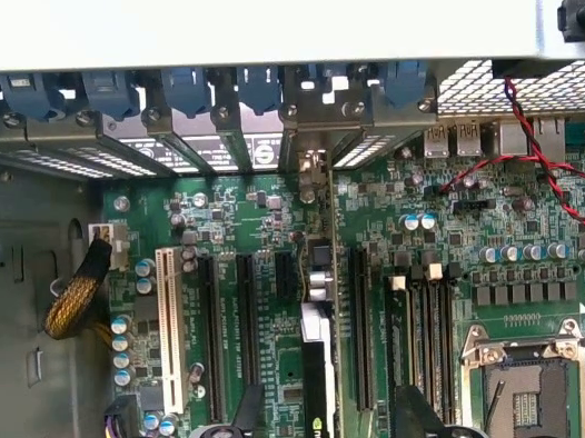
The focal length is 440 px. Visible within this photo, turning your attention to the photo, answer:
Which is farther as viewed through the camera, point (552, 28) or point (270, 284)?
point (270, 284)

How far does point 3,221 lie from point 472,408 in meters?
0.249

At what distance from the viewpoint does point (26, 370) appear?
16.9 cm

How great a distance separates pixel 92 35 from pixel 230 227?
0.157 metres

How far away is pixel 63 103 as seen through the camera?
0.412 ft

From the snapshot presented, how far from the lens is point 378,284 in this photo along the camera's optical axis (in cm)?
24.3

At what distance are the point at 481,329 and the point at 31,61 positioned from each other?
24.3 cm

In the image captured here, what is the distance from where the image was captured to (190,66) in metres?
0.092

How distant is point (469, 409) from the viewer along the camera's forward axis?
0.243m

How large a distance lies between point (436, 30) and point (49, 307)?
0.538ft

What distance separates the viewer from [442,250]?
0.807 ft

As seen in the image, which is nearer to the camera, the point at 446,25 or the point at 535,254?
the point at 446,25

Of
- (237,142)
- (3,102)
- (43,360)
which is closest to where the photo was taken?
(3,102)

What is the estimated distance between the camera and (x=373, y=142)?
0.531 ft

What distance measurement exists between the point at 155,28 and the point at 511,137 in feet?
0.622

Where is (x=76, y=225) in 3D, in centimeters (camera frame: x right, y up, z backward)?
(-10.9, -0.3, -22.1)

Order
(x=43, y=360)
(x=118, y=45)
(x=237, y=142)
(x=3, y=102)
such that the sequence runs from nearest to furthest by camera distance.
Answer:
(x=118, y=45)
(x=3, y=102)
(x=237, y=142)
(x=43, y=360)

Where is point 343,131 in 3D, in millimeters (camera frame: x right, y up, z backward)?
(16, 28, -139)

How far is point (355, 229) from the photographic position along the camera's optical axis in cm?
24.3

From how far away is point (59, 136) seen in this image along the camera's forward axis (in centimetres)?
12.9

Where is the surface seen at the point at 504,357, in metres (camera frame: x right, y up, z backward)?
(0.121, -0.079, -0.243)

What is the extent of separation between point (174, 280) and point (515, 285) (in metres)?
0.187

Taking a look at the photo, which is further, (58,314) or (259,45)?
(58,314)
